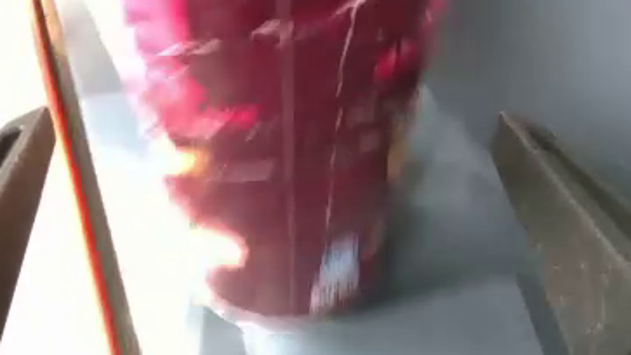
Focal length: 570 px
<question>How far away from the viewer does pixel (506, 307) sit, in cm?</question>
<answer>19.4 cm</answer>
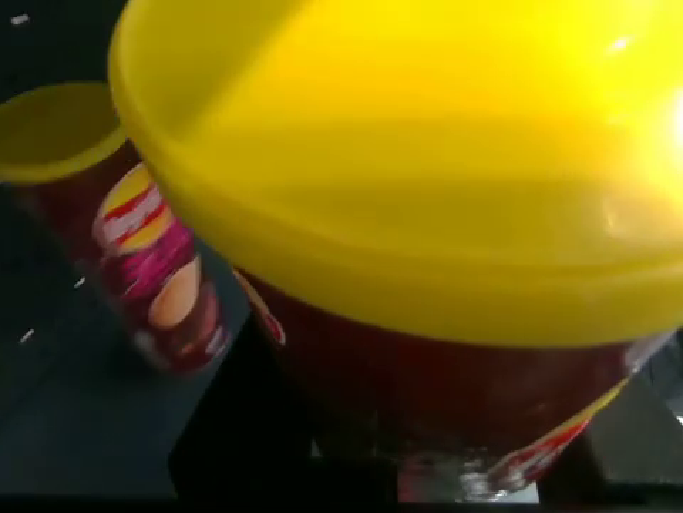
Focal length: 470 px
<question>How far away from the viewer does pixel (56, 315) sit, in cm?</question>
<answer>37.1 cm</answer>
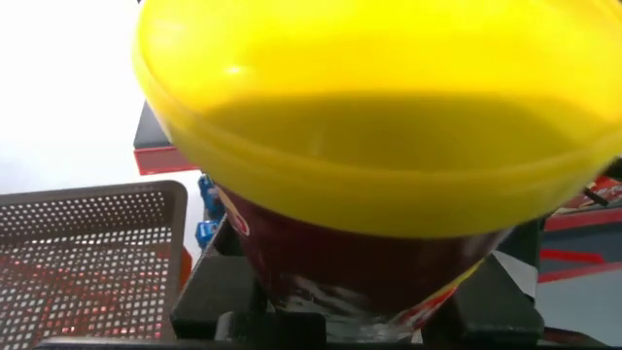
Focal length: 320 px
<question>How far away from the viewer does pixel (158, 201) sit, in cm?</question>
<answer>47.7 cm</answer>
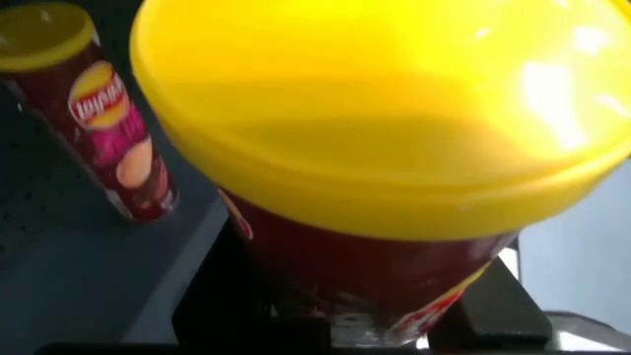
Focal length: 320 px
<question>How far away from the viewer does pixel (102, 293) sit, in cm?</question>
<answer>29.9 cm</answer>
